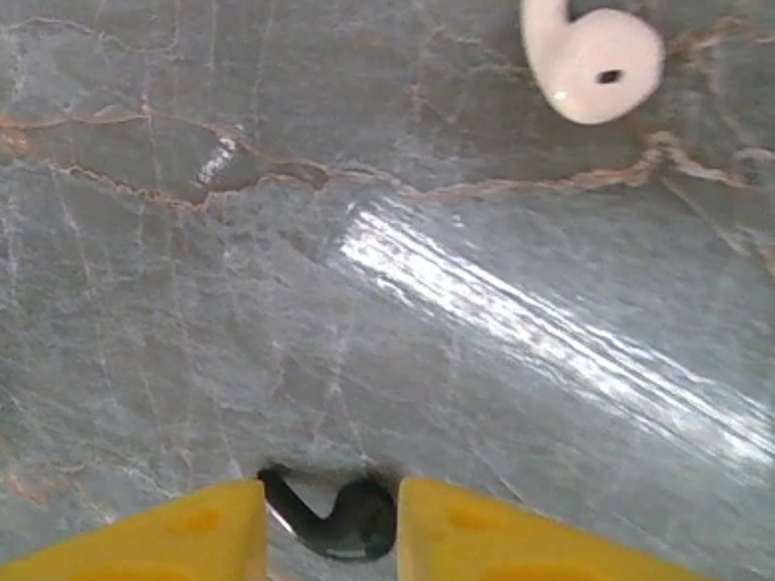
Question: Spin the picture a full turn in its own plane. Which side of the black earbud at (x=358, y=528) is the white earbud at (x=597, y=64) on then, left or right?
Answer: right

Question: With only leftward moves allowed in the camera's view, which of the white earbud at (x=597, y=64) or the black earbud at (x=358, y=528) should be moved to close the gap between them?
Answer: the white earbud

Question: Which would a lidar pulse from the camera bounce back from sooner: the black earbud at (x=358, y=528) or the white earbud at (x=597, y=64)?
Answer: the white earbud

